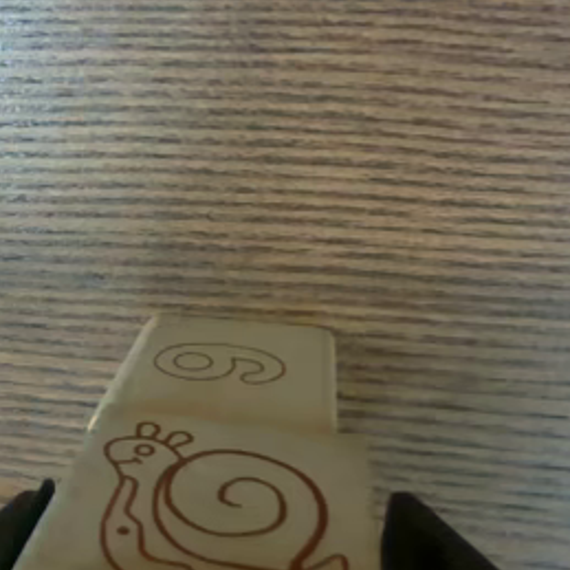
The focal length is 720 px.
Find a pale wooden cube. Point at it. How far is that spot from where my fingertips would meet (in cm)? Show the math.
Where the fingertips would meet: pixel (216, 526), depth ≈ 9.5 cm
Pale wooden cube: pixel (207, 509), depth ≈ 6.7 cm
Ahead = object depth - fingertip depth = 6.7 - 9.5 = -2.8 cm
Right of the fingertips ≈ -0.1 cm
Down from the fingertips ≈ -1.2 cm
Total distance = √(ahead² + right² + down²) = √((-2.8)² + (-0.1)² + (-1.2)²) = 3.0 cm
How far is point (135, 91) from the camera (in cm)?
10.6
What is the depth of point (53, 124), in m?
0.109
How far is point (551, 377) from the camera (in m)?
0.109
